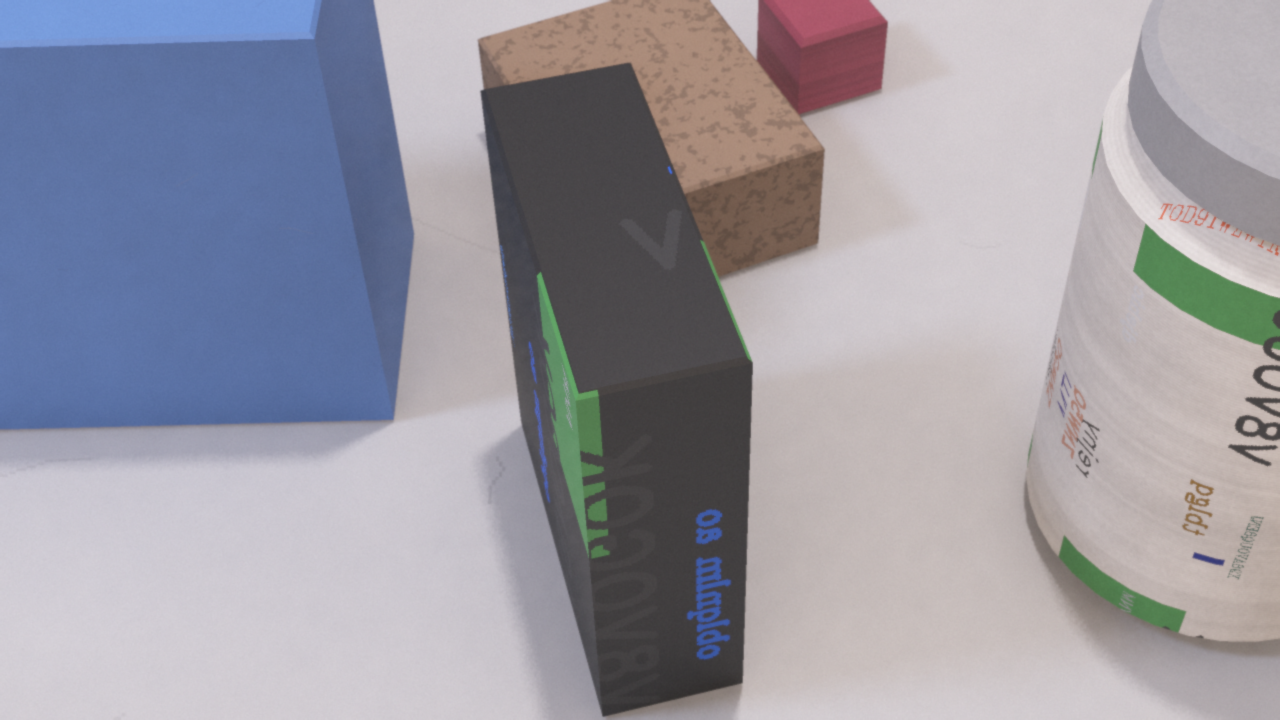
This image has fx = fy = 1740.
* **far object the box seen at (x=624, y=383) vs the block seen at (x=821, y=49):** the block
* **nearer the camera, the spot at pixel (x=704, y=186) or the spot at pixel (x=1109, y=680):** the spot at pixel (x=1109, y=680)
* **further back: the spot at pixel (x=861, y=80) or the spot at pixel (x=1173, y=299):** the spot at pixel (x=861, y=80)
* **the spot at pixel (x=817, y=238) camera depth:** 15.0 inches
